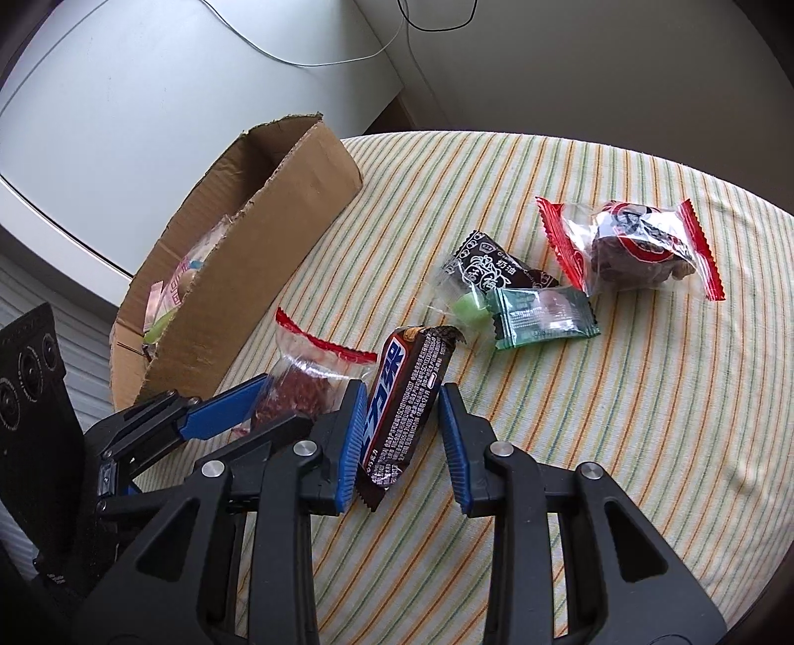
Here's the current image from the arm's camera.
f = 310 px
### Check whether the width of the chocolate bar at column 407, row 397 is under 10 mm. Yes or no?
no

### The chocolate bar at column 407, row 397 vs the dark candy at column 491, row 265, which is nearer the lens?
chocolate bar

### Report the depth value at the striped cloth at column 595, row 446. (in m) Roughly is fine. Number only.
0.09

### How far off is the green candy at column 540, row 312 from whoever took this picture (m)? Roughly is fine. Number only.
0.11

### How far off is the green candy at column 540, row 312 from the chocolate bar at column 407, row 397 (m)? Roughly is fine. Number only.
0.06

